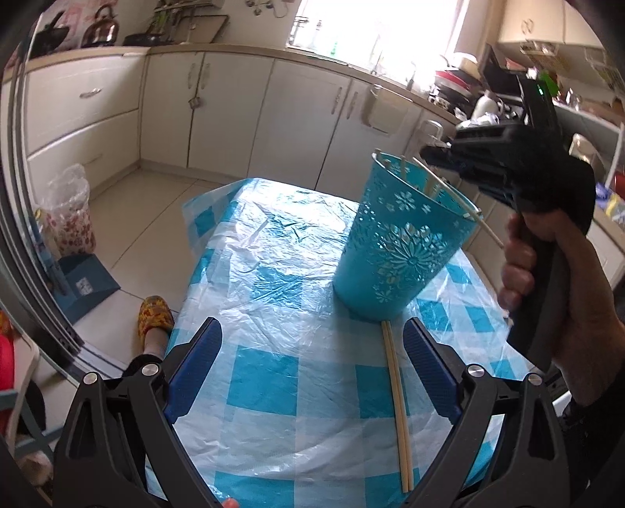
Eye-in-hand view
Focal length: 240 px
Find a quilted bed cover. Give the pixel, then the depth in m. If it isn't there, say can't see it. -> can't see it
At which pixel can you see the teal basket, and how far away, in m? If it isn't there, say can't see it. -> [394, 250], 0.203 m
